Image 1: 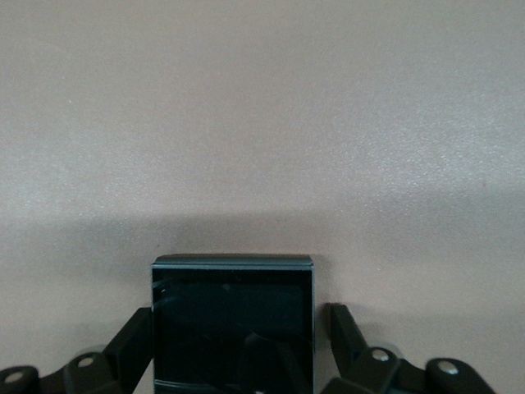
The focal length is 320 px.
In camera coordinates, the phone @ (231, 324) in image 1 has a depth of 0.135 m.
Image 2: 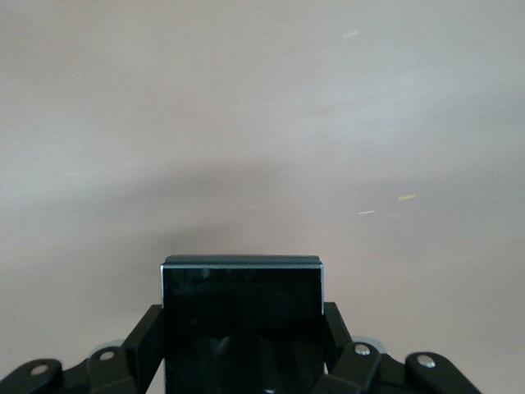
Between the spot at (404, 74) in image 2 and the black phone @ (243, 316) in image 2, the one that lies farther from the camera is the spot at (404, 74) in image 2.
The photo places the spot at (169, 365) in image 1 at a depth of 0.136 m.
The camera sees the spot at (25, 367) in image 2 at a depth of 0.099 m.
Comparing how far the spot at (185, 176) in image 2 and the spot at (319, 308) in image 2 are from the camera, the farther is the spot at (185, 176) in image 2.
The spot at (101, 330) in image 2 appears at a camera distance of 0.364 m.
